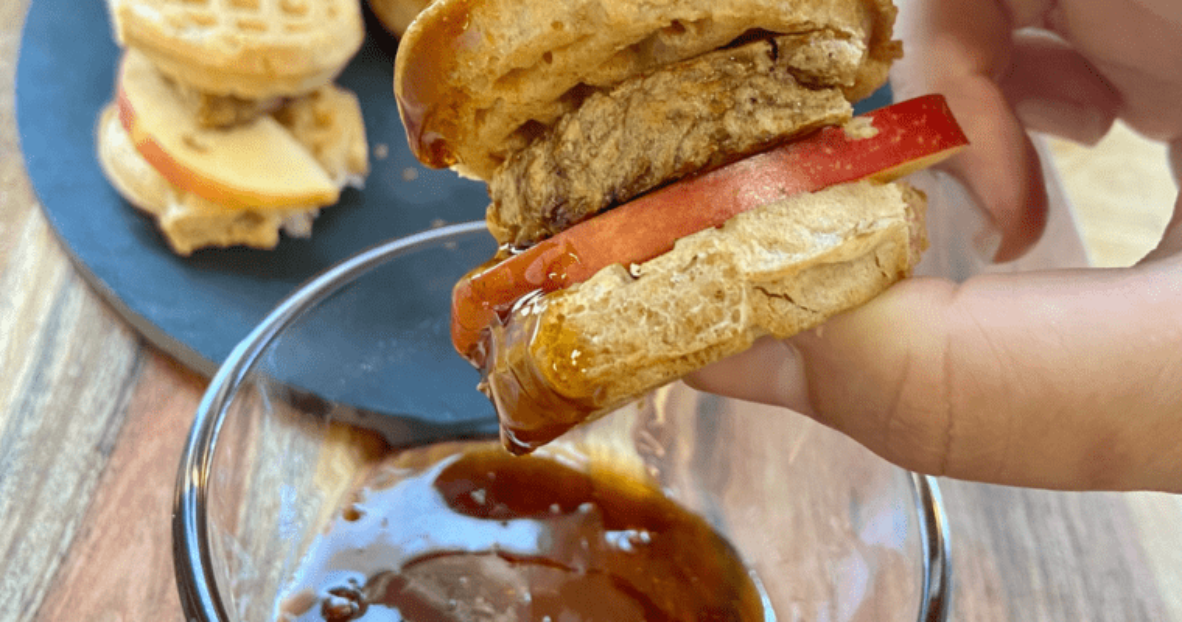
Q1. Is the apple slice at (708, 207) further away from the camera than the waffle at (224, 220)? Reply YES or NO.
A1. NO

Q2. Camera-wise, the spot at pixel (821, 271) or the spot at pixel (374, 534), which is closer?
A2. the spot at pixel (821, 271)

Q3. depth of the spot at pixel (184, 349)
[centimetres] Roughly is fine.
A3. roughly 27 cm

Q4. For the log: distance between the apple slice at (708, 207) and the spot at pixel (69, 55) (centimetres)? Roughly is fine.
A4. roughly 19 cm

Q5. What's the distance between the waffle at (224, 220) and the spot at pixel (374, 534) (centimetres)? Roughly is fine.
A5. roughly 10 cm

Q6. Roughly how far is the spot at pixel (821, 271) from the spot at pixel (184, 349) in the actual scene (centimetres)? Roughly is fine.
A6. roughly 13 cm

Q7. Compute the depth of the spot at pixel (69, 55) in camera coordinates. [centimetres] Roughly is fine.
A7. roughly 32 cm

